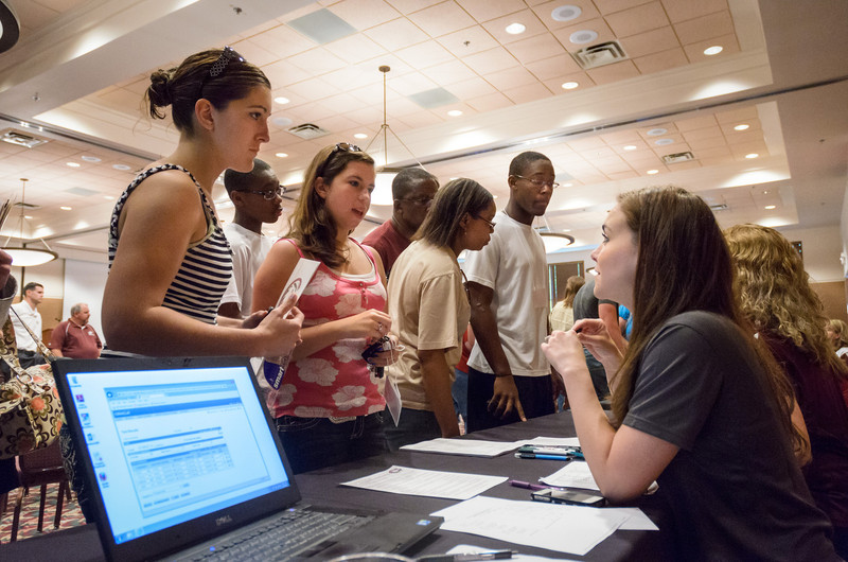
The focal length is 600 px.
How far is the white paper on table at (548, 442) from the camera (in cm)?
156.2
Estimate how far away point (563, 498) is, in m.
1.000
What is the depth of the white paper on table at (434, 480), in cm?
110.8
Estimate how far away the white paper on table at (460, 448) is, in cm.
148.1
